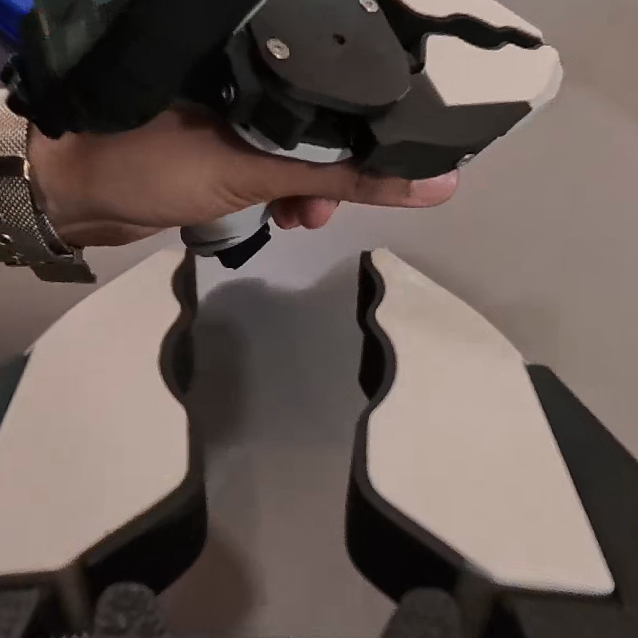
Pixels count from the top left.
Q: Compared with the spot at column 270, row 126, is the spot at column 520, row 429 closer to the camera? (yes/no)
A: yes
Q: Compared with the spot at column 18, row 261, is the spot at column 618, row 160 closer to the camera? (yes/no)
A: no
Q: Compared with the spot at column 609, row 299, is the spot at column 112, row 481 closer to the camera? (yes/no)
A: yes
Q: Depth estimate for the spot at column 509, row 312, please. No need to be exact.
A: ~26 cm
